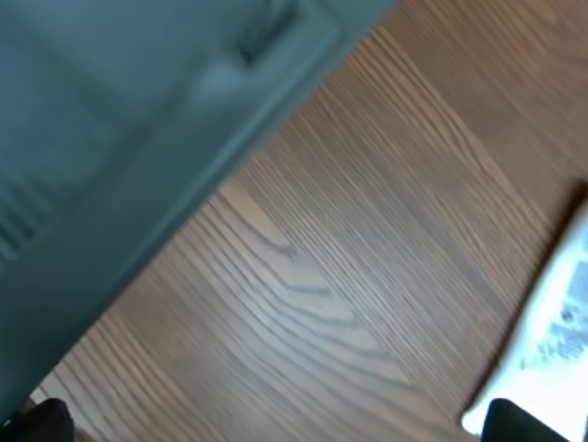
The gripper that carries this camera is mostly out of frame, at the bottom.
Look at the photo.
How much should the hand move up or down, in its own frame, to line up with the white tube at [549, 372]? 6.4 in down
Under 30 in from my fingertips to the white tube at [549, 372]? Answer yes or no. Yes
